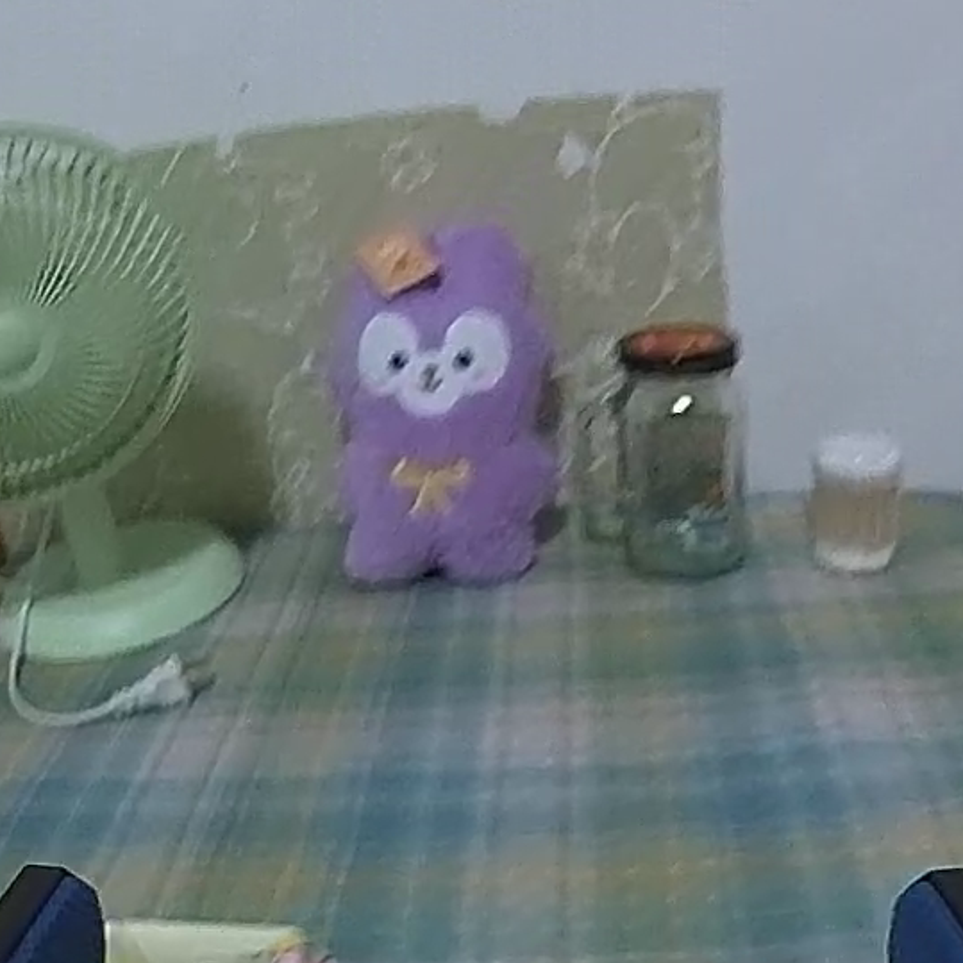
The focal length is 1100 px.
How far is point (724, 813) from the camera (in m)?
0.462
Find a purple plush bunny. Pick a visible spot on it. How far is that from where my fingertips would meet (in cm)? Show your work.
Where the fingertips would meet: pixel (502, 888), depth ≈ 12.9 cm
Purple plush bunny: pixel (447, 365), depth ≈ 64.7 cm
Ahead = object depth - fingertip depth = 64.7 - 12.9 = 51.8 cm
Right of the fingertips ≈ -2.8 cm
Down from the fingertips ≈ -16.7 cm
Straight-line distance = √(ahead² + right² + down²) = √(51.8² + (-2.8)² + (-16.7)²) = 54.5 cm
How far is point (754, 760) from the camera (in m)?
0.493
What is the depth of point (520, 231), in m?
0.685
